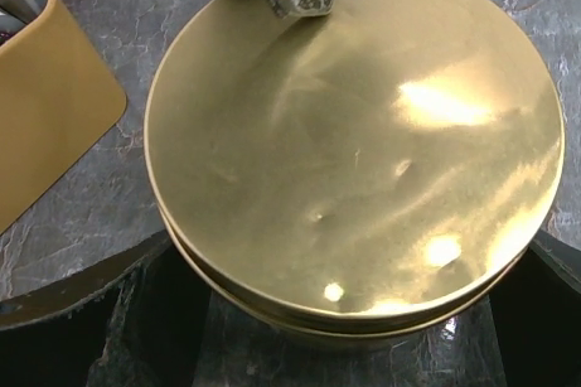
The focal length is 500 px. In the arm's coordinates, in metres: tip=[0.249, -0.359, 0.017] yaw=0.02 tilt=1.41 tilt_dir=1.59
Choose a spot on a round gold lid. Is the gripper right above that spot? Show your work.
Round gold lid: pixel (357, 161)
Going straight down, the gripper lands at: (352, 215)
Error right in the image ≈ 0.004 m
Error up in the image ≈ -0.015 m, ignoring height (the point only appears above the landing spot because of the viewpoint)
Image right, in the arm's axes = (cos(yaw), sin(yaw)) = (cos(0.02), sin(0.02)) = (1.000, 0.020)
Image up, in the arm's axes = (-sin(yaw), cos(yaw)) = (-0.020, 1.000)
Move = error right × image right + error up × image up = 0.004 × (1.000, 0.020) + (-0.015) × (-0.020, 1.000) = (0.004, -0.015) m
New position = tip + move = (0.249, -0.359) + (0.004, -0.015) = (0.253, -0.374) m
Distance to move = √(0.004² + (-0.015)²) = 0.016 m
Lined up (within 0.02 m)? 0.016 < 0.02, so yes
